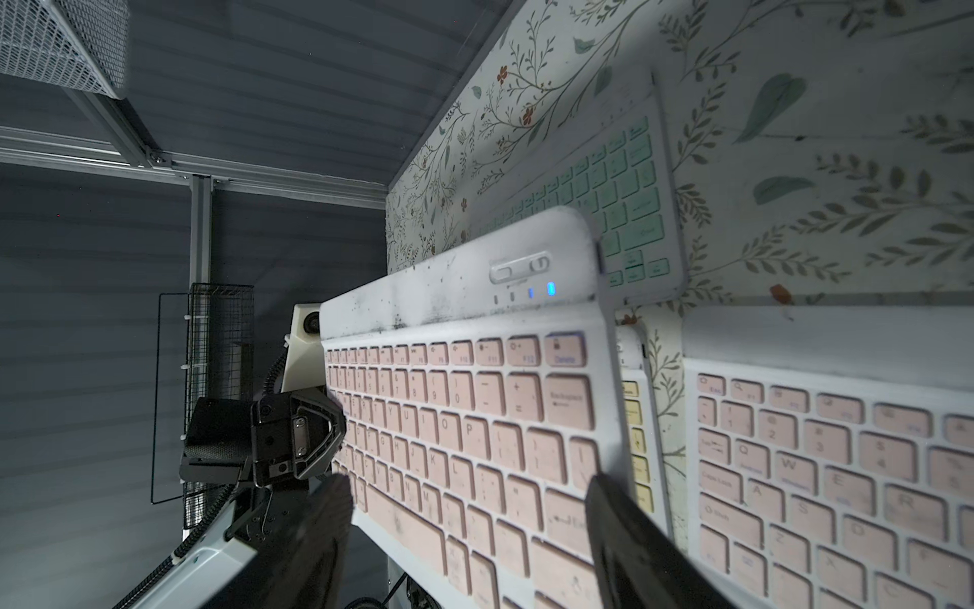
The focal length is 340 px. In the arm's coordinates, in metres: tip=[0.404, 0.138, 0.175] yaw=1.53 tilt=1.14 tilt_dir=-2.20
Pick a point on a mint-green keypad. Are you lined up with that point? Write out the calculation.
Mint-green keypad: at (622, 200)
Going straight down, the gripper lands at: (539, 477)
Error right in the image ≈ -0.068 m (measured in the arm's xy plane; from this camera angle, the point appears right of the landing spot)
Error up in the image ≈ 0.124 m
Image right, in the arm's axes = (cos(yaw), sin(yaw)) = (cos(1.53), sin(1.53)) = (0.041, 0.999)
Image up, in the arm's axes = (-sin(yaw), cos(yaw)) = (-0.999, 0.041)
Move = error right × image right + error up × image up = -0.068 × (0.041, 0.999) + 0.124 × (-0.999, 0.041) = (-0.127, -0.063) m
New position = tip + move = (0.404, 0.138) + (-0.127, -0.063) = (0.277, 0.075) m
Distance to move = √((-0.127)² + (-0.063)²) = 0.142 m
Lined up (within 0.02 m)? 0.142 ≥ 0.02, so no
